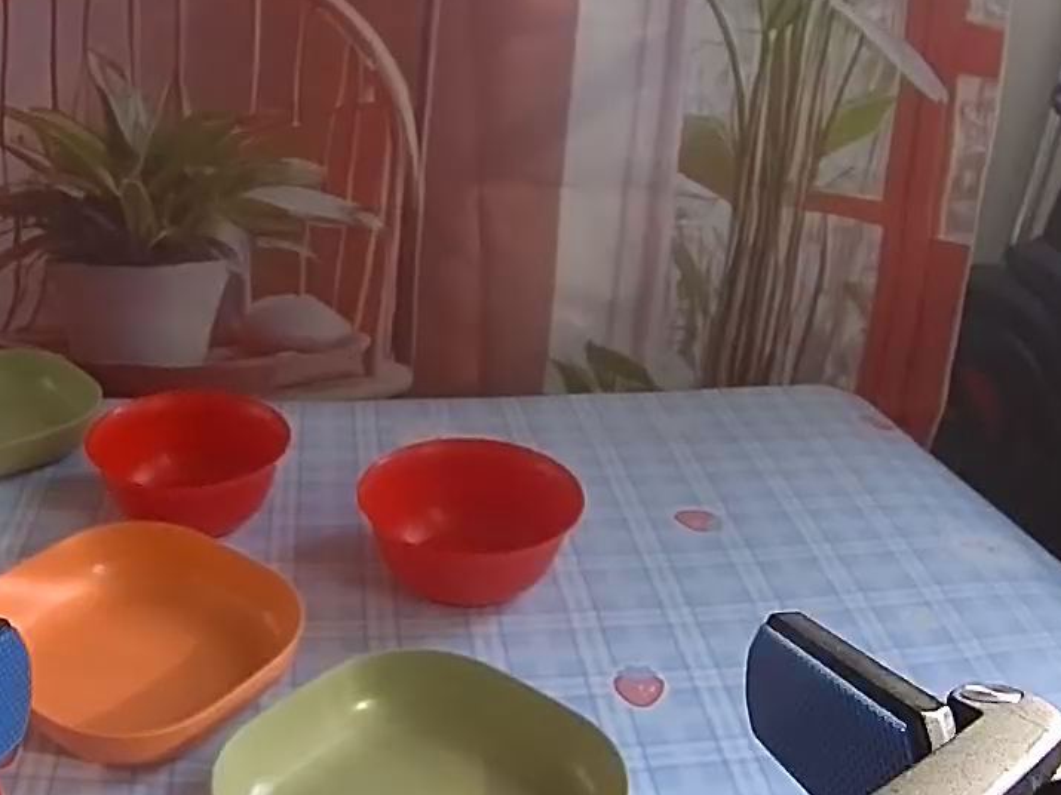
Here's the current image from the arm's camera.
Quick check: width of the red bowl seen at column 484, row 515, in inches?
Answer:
Approx. 4.3in.
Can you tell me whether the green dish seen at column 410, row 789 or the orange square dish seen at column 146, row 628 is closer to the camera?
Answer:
The green dish.
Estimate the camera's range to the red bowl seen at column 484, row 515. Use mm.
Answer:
Approx. 613mm.
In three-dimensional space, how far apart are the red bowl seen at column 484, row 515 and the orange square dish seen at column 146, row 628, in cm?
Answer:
Approx. 19.6cm.
